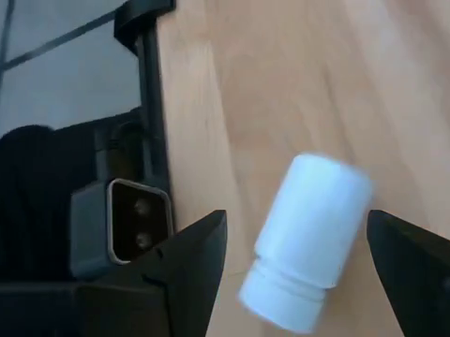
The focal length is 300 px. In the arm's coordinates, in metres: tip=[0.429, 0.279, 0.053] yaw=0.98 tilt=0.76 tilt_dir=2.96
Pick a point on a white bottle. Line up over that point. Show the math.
White bottle: pixel (307, 244)
Spot straight below the gripper: (301, 223)
Offset right in the picture ≈ 0.001 m
Offset up in the picture ≈ -0.007 m
Picture right, in the arm's axes = (cos(yaw), sin(yaw)) = (cos(0.98), sin(0.98)) = (0.557, 0.830)
Picture up, in the arm's axes = (-sin(yaw), cos(yaw)) = (-0.830, 0.557)
Move = offset right × picture right + offset up × picture up = 0.001 × (0.557, 0.830) + (-0.007) × (-0.830, 0.557) = (0.006, -0.003) m
New position = tip + move = (0.429, 0.279) + (0.006, -0.003) = (0.435, 0.276) m
Distance to move = √(0.006² + (-0.003)²) = 0.007 m
Already lined up (within 0.02 m)? 0.007 < 0.02, so yes
